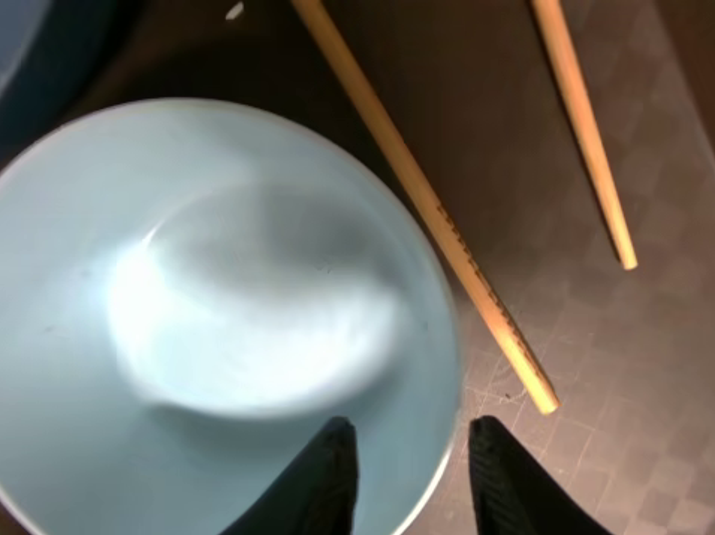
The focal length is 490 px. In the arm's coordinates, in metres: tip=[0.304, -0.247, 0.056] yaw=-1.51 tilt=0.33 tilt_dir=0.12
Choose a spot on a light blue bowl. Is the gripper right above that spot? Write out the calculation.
Light blue bowl: at (196, 293)
Spot straight below the gripper: (405, 385)
Gap right in the picture ≈ -0.060 m
Gap up in the picture ≈ 0.021 m
Picture right, in the arm's axes = (cos(yaw), sin(yaw)) = (cos(-1.51), sin(-1.51)) = (0.061, -0.998)
Picture up, in the arm's axes = (-sin(yaw), cos(yaw)) = (0.998, 0.061)
Move = gap right * picture right + gap up * picture up = -0.060 * (0.061, -0.998) + 0.021 * (0.998, 0.061) = (0.017, 0.061) m
Target = tip + move = (0.304, -0.247) + (0.017, 0.061) = (0.321, -0.186) m
Distance to move = sqrt(0.017^2 + 0.061^2) = 0.063 m
Lined up (within 0.02 m)? 0.063 >= 0.02, so no
